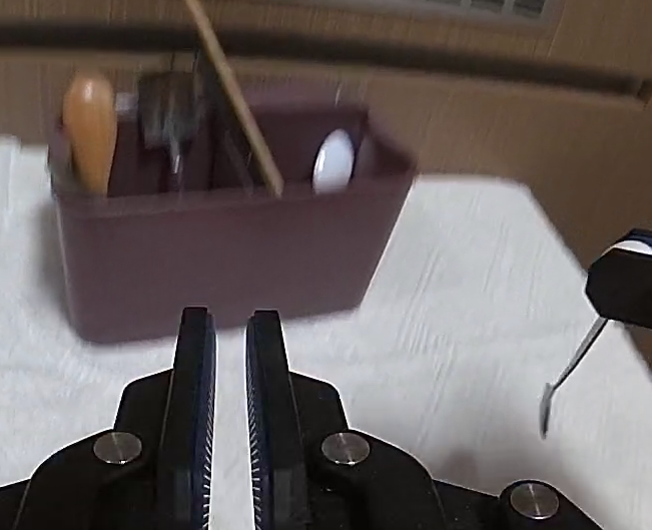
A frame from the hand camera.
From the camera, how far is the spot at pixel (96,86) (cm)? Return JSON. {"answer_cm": 29}
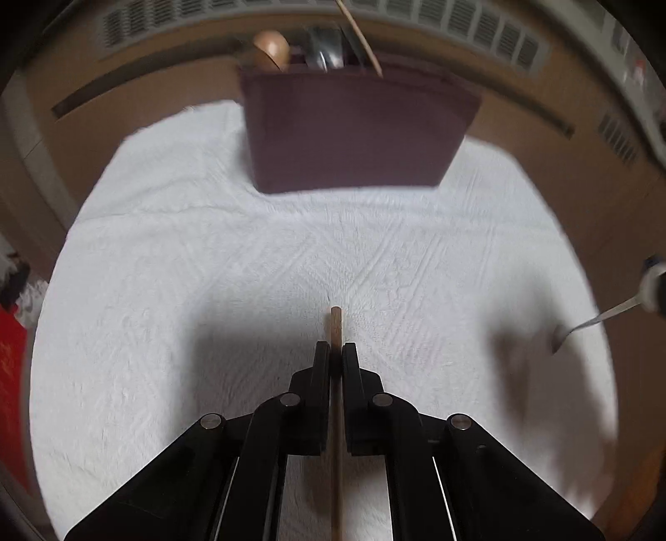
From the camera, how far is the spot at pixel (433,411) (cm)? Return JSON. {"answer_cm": 13}
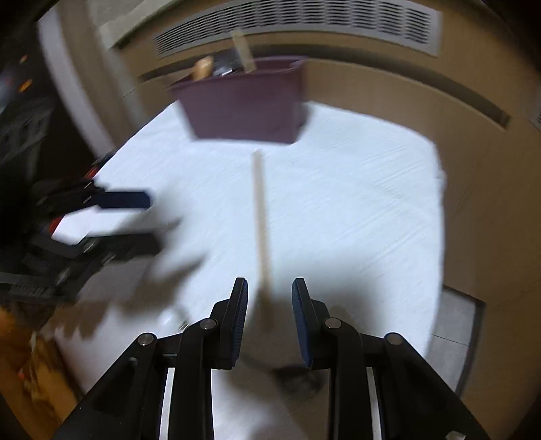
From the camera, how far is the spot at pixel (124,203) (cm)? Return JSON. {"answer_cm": 15}
